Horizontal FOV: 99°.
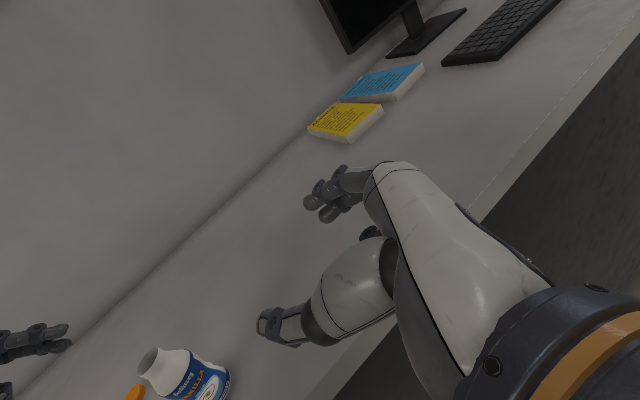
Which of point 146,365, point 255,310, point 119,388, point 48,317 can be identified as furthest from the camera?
point 48,317

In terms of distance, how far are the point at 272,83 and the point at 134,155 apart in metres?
0.394

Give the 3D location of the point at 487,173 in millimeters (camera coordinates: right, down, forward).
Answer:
(209, -33, 341)

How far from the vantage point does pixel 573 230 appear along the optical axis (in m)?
0.613

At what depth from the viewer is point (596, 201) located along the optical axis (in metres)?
0.632

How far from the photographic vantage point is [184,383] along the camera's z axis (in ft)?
0.960

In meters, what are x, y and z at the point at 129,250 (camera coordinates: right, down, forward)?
(-0.489, 0.130, 0.700)

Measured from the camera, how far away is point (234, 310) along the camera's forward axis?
0.432 meters

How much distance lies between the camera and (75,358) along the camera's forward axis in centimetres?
63.3

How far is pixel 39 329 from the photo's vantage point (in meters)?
0.273

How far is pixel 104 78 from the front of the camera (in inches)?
23.15

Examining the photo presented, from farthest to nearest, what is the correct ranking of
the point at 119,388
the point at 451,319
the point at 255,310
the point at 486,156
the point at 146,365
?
the point at 119,388 > the point at 255,310 > the point at 486,156 > the point at 146,365 > the point at 451,319

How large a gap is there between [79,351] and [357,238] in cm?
74.1

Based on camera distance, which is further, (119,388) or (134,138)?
(134,138)

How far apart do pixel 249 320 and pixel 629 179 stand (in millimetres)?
978

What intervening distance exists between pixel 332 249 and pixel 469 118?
0.300 metres

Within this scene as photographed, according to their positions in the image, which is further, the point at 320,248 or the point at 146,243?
the point at 146,243

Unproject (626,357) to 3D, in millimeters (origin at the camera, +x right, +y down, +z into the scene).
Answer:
(51, 26, 45)

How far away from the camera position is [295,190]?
1.959ft

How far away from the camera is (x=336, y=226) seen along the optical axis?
0.434 metres

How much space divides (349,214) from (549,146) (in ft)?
1.167

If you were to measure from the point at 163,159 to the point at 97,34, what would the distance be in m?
0.277
